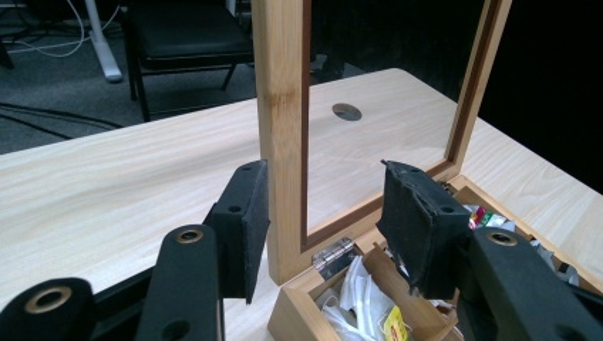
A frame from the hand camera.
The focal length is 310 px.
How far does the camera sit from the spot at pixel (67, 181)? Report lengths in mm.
Roughly 303 millimeters.
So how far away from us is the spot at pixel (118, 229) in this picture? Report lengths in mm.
Roughly 278 millimeters.
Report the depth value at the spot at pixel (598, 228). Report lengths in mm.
Roughly 417 millimeters.
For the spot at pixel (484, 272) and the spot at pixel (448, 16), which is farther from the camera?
The spot at pixel (448, 16).
